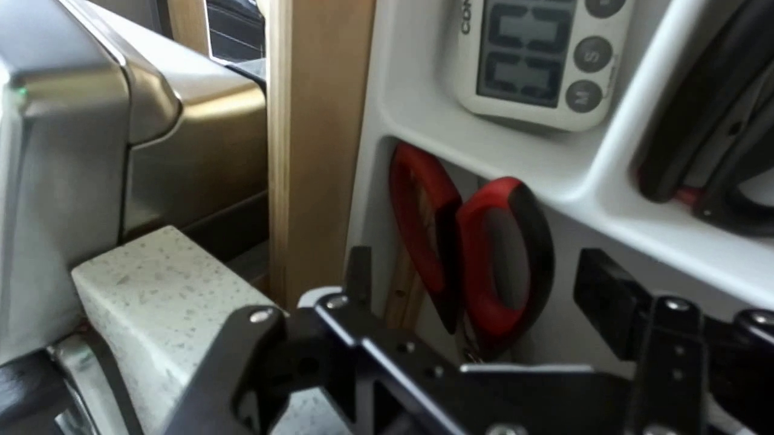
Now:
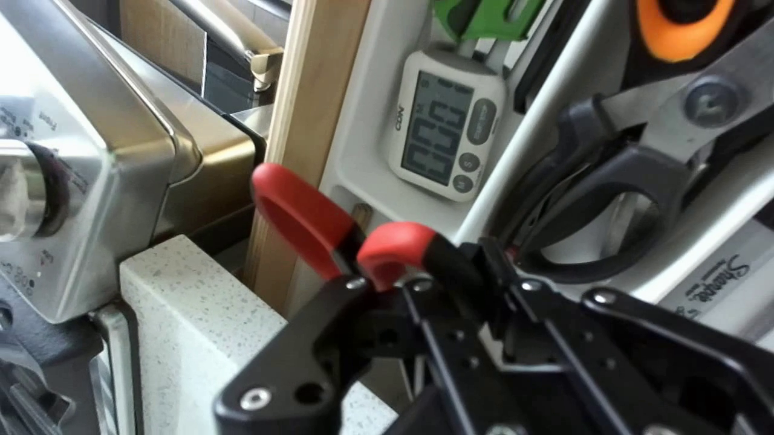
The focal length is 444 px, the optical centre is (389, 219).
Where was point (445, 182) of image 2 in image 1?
[552, 103]
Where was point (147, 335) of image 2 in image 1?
[129, 376]
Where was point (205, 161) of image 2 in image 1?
[188, 112]
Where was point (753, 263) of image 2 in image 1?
out of view
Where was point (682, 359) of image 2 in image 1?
on the gripper
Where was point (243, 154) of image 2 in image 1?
[249, 107]
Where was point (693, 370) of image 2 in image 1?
on the gripper
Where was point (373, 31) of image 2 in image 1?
out of view
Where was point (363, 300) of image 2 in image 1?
on the gripper
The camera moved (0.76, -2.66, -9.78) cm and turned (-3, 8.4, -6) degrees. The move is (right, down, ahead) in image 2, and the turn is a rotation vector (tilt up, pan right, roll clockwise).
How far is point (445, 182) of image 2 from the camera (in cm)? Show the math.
Match in image 1: (552, 103)
Lens distortion: small
With the camera's turn undone = (552, 103) rotated by (3, -8.4, 6) degrees = (495, 97)
Parallax in y = 97 − 182 = -85 px
Pixels from centre = 97 − 219 = -122 px
Depth = (focal length × move down − pixels from centre × move ahead) / parallax = (444 × (-2.66) − (-122) × (-9.78)) / (-85) = (-1181.04 − 1193.16) / (-85) = -2374.2 / (-85) = 27.9 cm
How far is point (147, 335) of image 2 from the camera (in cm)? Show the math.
Match in image 1: (129, 376)
Lens distortion: small
With the camera's turn undone = (129, 376) rotated by (3, -8.4, 6) degrees = (22, 332)
Parallax in x = 22 − 147 = -125 px
Pixels from centre = 22 − 389 = -367 px
Depth = (focal length × move right − pixels from centre × move ahead) / parallax = (444 × 0.76 − (-367) × (-9.78)) / (-125) = (337.44 − 3589.26) / (-125) = -3251.82 / (-125) = 26.0 cm
